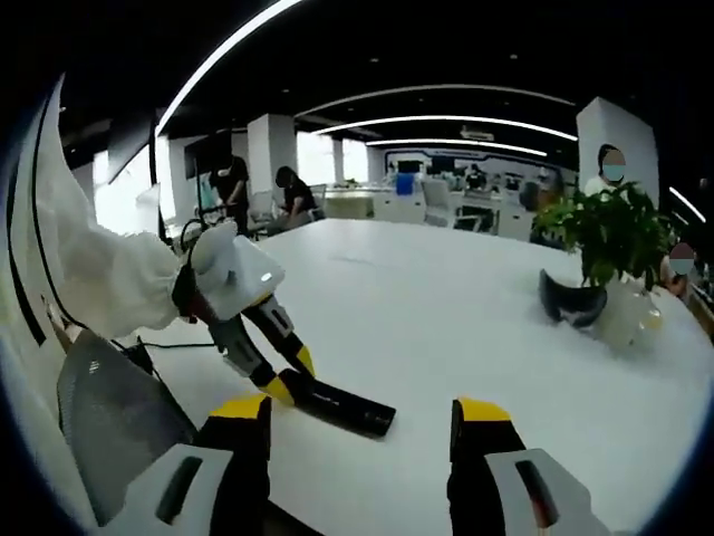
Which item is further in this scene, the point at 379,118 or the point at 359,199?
the point at 379,118

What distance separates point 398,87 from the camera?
2503mm

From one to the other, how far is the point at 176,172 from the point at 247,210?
75.30 inches

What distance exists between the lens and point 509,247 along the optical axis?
31.45 inches

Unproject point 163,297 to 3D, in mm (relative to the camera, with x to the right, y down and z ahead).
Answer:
(-199, 9, 179)

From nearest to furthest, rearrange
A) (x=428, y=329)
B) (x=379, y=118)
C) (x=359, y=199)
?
1. (x=428, y=329)
2. (x=359, y=199)
3. (x=379, y=118)

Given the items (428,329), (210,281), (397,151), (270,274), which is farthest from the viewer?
(397,151)

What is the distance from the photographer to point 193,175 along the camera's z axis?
4.602 feet

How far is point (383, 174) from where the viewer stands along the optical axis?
534.5 centimetres

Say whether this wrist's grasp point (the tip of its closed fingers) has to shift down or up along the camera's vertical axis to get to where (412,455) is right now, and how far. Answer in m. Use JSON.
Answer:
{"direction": "down", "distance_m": 0.110}

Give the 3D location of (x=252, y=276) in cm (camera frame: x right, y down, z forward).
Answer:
(-8.6, -1.0, 17.6)

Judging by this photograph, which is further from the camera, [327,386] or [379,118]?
[379,118]

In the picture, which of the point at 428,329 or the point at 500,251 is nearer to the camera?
the point at 428,329

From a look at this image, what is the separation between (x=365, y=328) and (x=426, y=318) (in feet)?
0.37

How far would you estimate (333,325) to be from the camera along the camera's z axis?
39.9cm

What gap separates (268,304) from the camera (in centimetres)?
25.4

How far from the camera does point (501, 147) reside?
4071mm

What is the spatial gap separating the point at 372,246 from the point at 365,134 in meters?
5.59

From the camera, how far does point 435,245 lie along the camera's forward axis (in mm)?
815

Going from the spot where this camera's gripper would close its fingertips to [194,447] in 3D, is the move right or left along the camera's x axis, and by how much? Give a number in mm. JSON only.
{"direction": "left", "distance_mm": 69}

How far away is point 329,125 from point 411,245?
4954 millimetres

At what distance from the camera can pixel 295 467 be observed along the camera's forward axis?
0.577ft

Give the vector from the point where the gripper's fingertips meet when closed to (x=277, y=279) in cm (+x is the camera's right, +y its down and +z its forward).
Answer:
(-8.2, -6.3, 6.9)

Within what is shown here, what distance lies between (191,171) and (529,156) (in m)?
6.33

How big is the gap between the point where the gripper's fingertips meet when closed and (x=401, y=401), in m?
0.15

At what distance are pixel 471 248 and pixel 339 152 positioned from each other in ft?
17.96

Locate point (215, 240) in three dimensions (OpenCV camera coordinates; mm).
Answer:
(-108, -36, 152)
